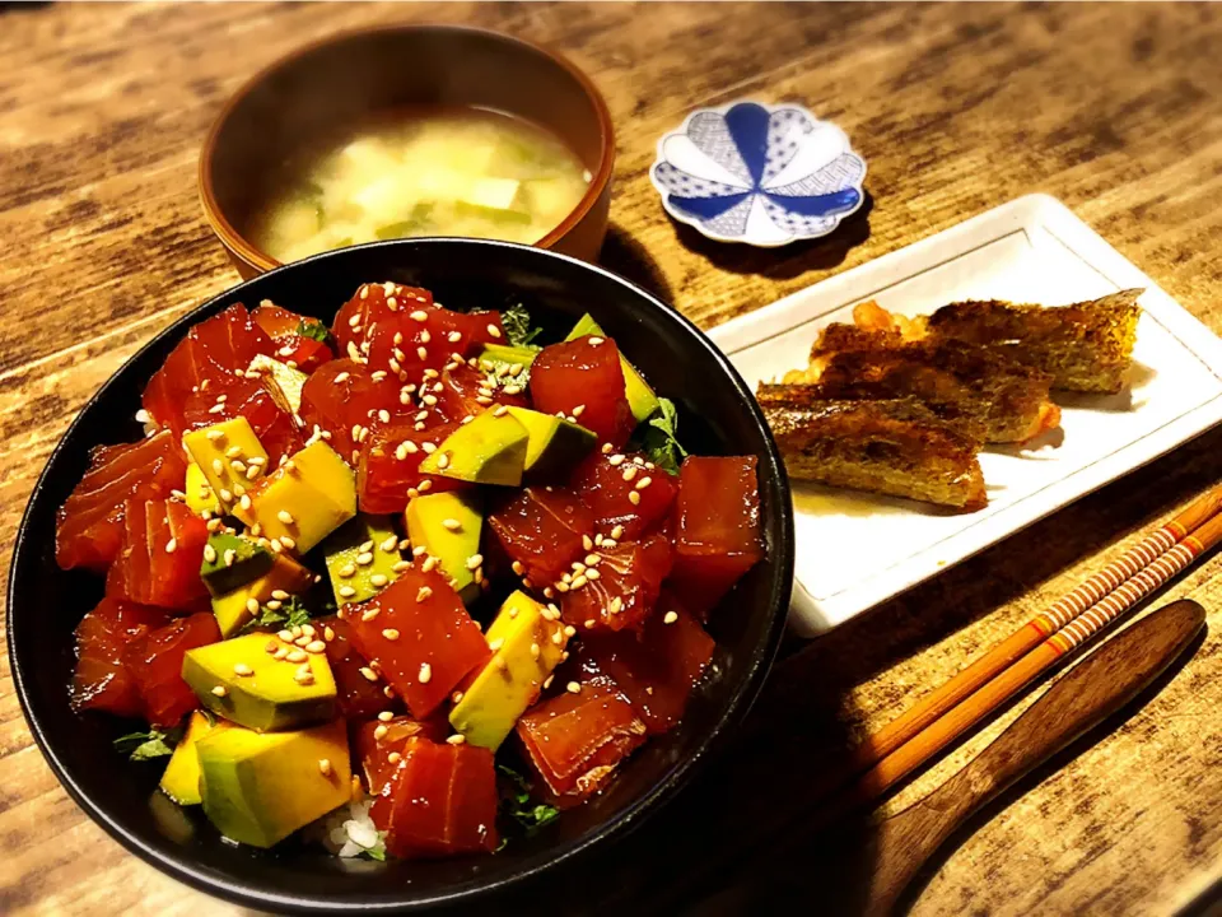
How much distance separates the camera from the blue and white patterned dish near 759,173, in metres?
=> The depth is 0.460 metres.
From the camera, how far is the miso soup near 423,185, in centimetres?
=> 42.0 centimetres, roughly.
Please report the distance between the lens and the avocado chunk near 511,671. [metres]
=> It's about 0.285 metres away.
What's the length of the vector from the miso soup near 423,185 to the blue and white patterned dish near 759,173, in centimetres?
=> That's roughly 11.2 centimetres.
